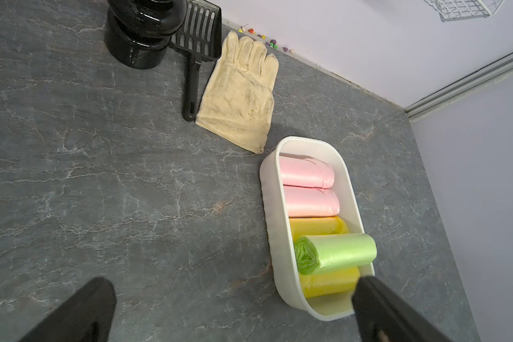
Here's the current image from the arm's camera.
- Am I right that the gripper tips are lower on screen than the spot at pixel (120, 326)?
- no
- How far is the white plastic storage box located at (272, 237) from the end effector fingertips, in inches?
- 12.2 in
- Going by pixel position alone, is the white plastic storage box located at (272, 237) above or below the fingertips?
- above
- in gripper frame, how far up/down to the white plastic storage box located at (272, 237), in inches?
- down by 8.0 in
